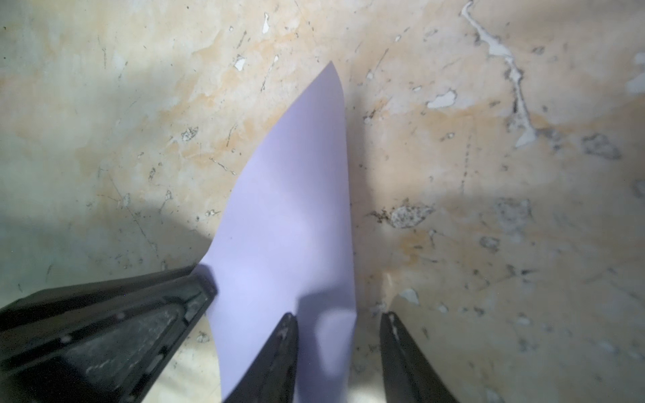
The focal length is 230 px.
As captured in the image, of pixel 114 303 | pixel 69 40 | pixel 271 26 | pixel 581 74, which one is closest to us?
pixel 581 74

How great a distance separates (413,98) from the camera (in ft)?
0.314

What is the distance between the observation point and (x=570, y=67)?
3.05 inches

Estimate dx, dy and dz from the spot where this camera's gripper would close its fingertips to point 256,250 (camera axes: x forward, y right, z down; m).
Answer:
(0.019, -0.039, -0.025)

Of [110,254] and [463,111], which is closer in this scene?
[463,111]

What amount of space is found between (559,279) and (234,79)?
172mm

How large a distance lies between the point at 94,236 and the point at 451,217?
0.856ft

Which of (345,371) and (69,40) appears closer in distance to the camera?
(345,371)

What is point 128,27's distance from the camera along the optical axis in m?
0.170

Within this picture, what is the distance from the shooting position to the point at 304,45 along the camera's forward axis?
11.5 centimetres

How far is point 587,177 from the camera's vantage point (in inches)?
2.98

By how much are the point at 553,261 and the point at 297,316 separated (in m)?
0.102

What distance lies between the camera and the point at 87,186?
18.9 centimetres

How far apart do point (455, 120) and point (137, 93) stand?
211mm

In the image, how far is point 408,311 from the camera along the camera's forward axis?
96 millimetres

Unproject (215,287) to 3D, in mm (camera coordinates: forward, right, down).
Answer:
(124, -64, 47)

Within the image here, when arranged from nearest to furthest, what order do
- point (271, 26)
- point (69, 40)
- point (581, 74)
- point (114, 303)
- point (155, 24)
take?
point (581, 74)
point (114, 303)
point (271, 26)
point (155, 24)
point (69, 40)

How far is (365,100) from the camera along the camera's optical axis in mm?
103

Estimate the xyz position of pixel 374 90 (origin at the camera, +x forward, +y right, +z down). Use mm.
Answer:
(102, 19, -44)

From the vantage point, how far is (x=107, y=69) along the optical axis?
180 mm

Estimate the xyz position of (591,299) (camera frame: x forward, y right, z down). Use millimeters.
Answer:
(75, 86, 32)

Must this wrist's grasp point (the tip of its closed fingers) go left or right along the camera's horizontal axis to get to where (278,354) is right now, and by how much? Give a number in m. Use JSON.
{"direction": "left", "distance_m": 0.017}

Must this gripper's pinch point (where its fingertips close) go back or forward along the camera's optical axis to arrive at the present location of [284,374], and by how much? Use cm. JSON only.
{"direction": "back", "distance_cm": 2.2}

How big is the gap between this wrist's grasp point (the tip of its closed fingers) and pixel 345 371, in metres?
0.025

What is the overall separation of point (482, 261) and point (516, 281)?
12 mm

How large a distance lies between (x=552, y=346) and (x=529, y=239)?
35mm

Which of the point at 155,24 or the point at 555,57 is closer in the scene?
the point at 555,57
